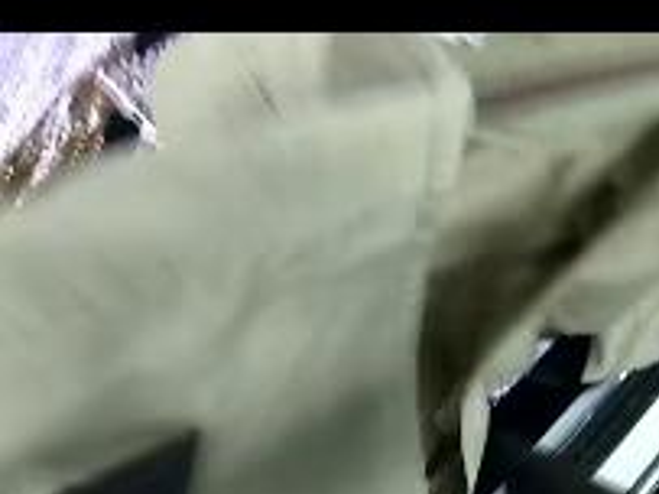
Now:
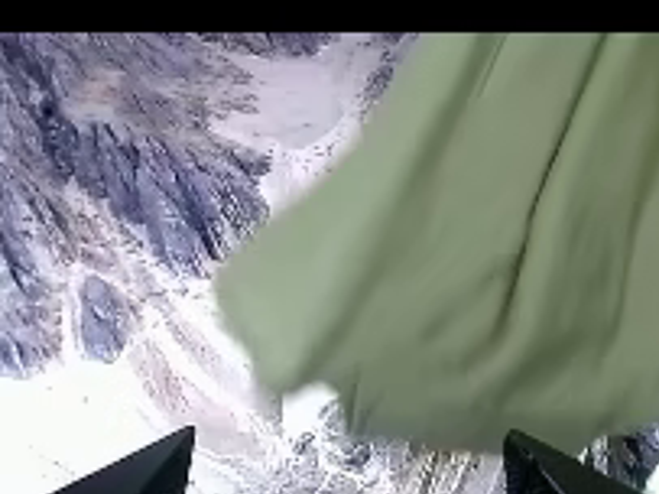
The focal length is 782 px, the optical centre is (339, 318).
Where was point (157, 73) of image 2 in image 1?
out of view
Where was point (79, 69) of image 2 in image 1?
out of view
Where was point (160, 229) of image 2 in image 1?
out of view
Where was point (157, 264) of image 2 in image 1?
out of view
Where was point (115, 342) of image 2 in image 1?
out of view
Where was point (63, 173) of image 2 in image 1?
out of view
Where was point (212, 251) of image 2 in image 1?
out of view
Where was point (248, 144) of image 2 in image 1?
out of view
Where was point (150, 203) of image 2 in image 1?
out of view
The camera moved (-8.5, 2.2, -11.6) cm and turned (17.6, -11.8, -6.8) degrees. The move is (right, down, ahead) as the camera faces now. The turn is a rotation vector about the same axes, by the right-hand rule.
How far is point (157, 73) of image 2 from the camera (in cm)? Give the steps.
Same point in image 1: out of view, so can't triangulate
Estimated depth ≈ 55.3 cm
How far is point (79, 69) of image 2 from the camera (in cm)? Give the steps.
Same point in image 1: out of view, so can't triangulate
Estimated depth ≈ 53.5 cm
